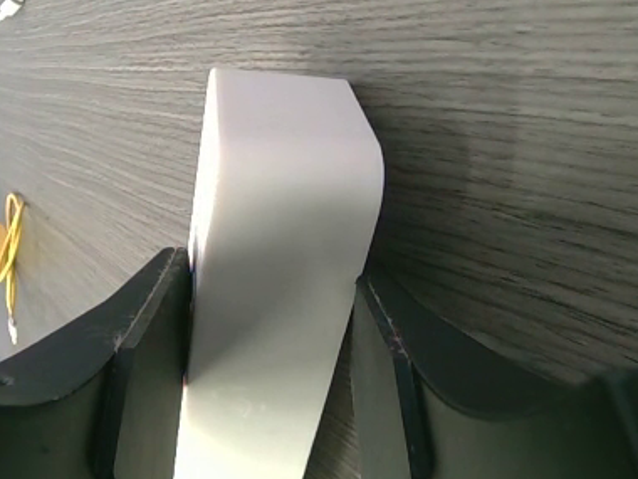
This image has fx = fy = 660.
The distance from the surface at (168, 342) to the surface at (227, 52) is 11 cm.
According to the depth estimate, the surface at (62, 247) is 40 cm from the camera.
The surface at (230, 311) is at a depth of 13 cm.
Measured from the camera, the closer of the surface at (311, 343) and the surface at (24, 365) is the surface at (24, 365).
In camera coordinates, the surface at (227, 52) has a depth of 20 cm.
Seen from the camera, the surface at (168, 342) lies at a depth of 11 cm.
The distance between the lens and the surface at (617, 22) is 10 cm.
